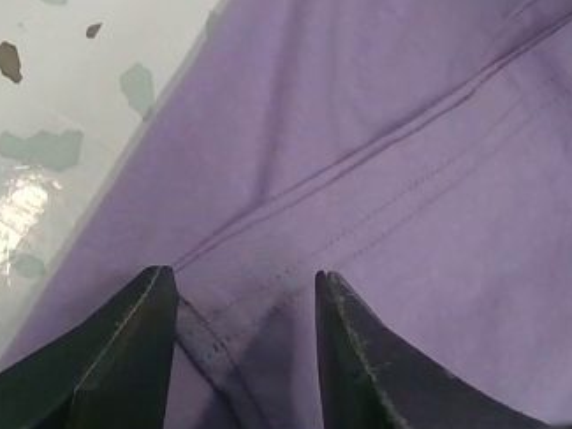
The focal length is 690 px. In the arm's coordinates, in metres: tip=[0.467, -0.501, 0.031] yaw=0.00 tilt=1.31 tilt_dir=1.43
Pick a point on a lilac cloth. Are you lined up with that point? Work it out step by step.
Lilac cloth: pixel (403, 116)
Spot straight below the gripper: (220, 296)
Error right in the picture: about 0.058 m
Error up in the picture: about 0.062 m
Picture right, in the arm's axes = (cos(yaw), sin(yaw)) = (cos(0.00), sin(0.00)) = (1.000, 0.000)
Picture up, in the arm's axes = (-sin(yaw), cos(yaw)) = (0.000, 1.000)
Move = error right * picture right + error up * picture up = 0.058 * (1.000, 0.000) + 0.062 * (0.000, 1.000) = (0.058, 0.062) m
Target = tip + move = (0.467, -0.501) + (0.058, 0.062) = (0.525, -0.439) m
Length of the move = sqrt(0.058^2 + 0.062^2) = 0.085 m
Lined up (within 0.02 m)? 0.085 >= 0.02, so no
